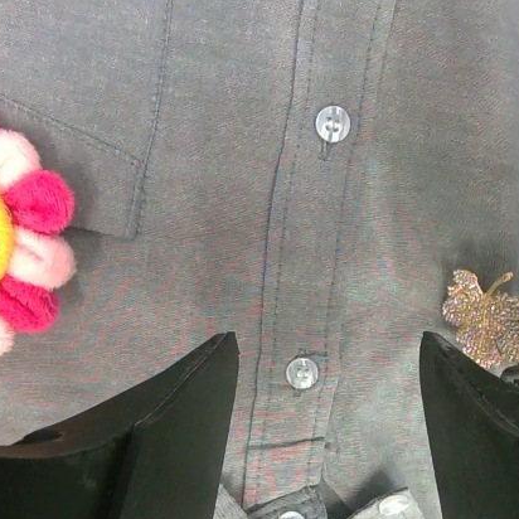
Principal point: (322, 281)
If the gripper's fingertips are the origin and the axes are the camera's (x right, y forward, z up), what are the small gold glittery brooch's coordinates in cm?

(6.0, 2.9, 0.0)

where is the chest pocket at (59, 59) relative to the camera? answer as x, y, z in cm, using x right, y forward, z up.

(-7.3, 13.5, 6.2)

